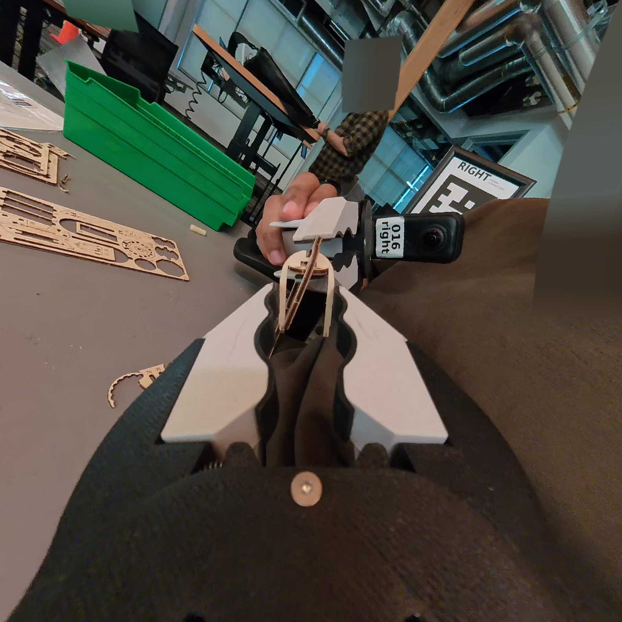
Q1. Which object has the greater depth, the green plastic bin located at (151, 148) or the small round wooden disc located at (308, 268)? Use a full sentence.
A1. When the green plastic bin located at (151, 148) and the small round wooden disc located at (308, 268) are compared by camera distance, the farther is the green plastic bin.

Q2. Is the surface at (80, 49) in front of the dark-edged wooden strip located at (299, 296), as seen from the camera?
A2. no

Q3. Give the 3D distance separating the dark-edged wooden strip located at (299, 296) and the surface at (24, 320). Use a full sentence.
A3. As the crow flies, the dark-edged wooden strip located at (299, 296) to the surface at (24, 320) is 20.1 cm.

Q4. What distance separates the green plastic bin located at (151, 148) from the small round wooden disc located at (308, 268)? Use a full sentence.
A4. A string stretched from the green plastic bin located at (151, 148) to the small round wooden disc located at (308, 268) would measure 45.6 cm.

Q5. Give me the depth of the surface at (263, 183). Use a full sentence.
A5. The surface at (263, 183) sits 440.9 cm from the camera.

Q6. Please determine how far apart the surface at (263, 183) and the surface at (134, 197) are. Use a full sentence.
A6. The straight-line distance between the surface at (263, 183) and the surface at (134, 197) is 449.1 cm.

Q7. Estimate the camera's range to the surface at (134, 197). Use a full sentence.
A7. In this image, the depth of the surface at (134, 197) is roughly 41.0 cm.

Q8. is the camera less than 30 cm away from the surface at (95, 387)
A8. yes

